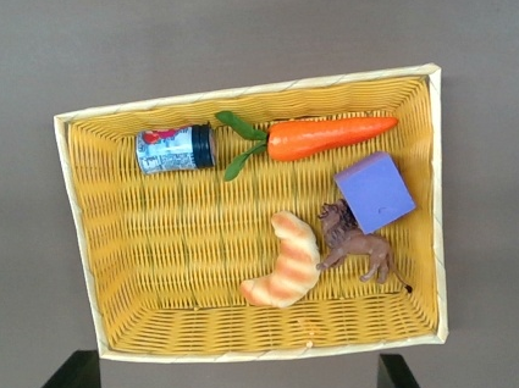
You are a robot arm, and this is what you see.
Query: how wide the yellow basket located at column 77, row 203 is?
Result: About 38.3 centimetres.
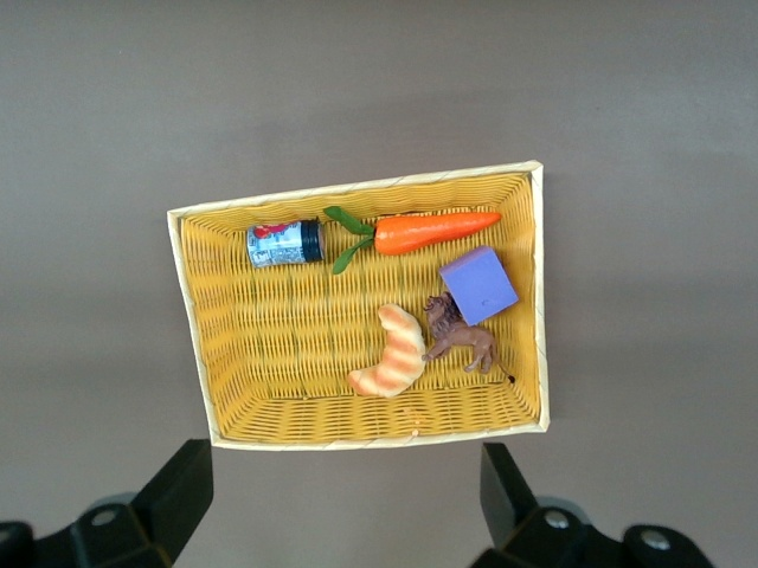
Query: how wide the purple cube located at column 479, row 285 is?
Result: About 6.0 centimetres.
